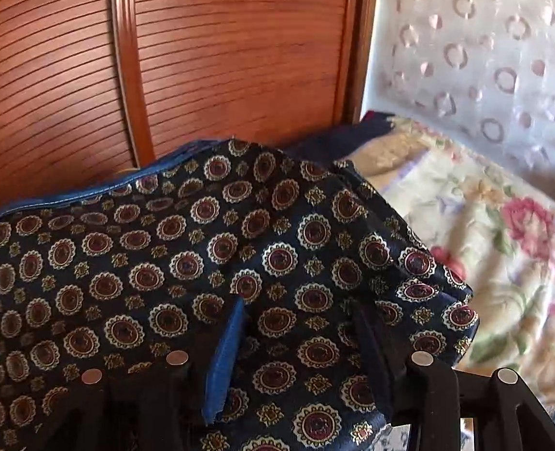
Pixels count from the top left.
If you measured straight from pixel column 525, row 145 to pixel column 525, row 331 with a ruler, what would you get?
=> It comes to 1.339m.
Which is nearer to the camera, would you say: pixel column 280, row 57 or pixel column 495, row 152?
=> Closer: pixel column 280, row 57
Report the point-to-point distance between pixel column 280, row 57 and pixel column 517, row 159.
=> Around 1.435m, point to point.
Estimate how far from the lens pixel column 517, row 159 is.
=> It's about 1.224m away.
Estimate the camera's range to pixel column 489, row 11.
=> Depth: 0.940m.
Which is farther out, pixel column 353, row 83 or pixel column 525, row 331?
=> Pixel column 353, row 83 is further away.
